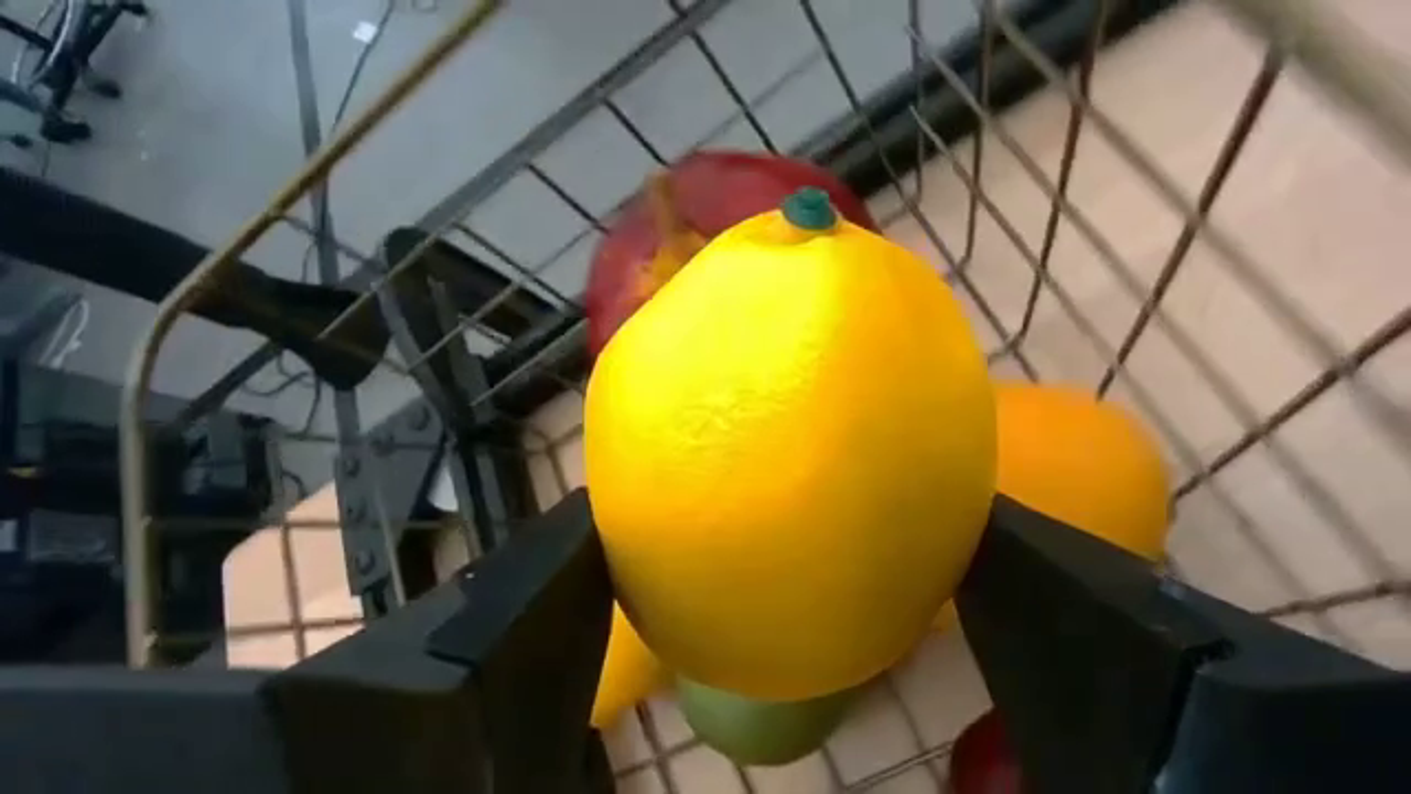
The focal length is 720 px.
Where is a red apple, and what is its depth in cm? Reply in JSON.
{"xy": [686, 197], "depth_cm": 16.4}
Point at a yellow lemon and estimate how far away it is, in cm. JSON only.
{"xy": [785, 462], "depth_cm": 7.5}
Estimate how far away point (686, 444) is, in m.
0.08
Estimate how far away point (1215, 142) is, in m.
0.19
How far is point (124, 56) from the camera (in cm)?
294.6
